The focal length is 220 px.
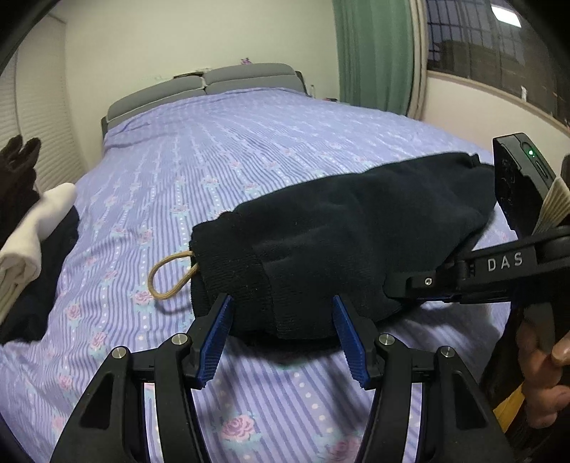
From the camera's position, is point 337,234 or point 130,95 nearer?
point 337,234

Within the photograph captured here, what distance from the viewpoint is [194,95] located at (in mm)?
1363

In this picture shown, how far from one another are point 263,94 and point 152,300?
5.467 ft

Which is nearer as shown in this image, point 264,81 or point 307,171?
point 307,171

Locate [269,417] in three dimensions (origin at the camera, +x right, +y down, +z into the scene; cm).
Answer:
(-0.8, 10.4, 9.8)

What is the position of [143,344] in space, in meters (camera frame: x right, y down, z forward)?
(-0.106, 0.077, 0.127)

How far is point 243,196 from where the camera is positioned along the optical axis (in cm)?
26.9

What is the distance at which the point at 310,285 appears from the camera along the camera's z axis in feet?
0.417

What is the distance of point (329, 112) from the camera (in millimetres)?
773

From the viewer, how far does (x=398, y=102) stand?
4.660 feet

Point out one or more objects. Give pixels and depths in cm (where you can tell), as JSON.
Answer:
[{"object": "green curtain", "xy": [374, 53]}, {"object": "bed", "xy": [249, 150], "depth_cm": 40.0}, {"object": "grey headboard", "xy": [203, 89], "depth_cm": 141.1}]

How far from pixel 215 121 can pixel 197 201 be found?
66.8 centimetres

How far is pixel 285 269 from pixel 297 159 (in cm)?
26.9

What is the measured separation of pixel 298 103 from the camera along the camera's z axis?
111.4 cm

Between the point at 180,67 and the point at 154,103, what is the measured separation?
0.493 metres

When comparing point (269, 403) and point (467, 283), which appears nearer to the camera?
point (467, 283)

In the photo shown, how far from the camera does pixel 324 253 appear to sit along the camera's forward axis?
5.28 inches

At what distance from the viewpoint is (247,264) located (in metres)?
0.133
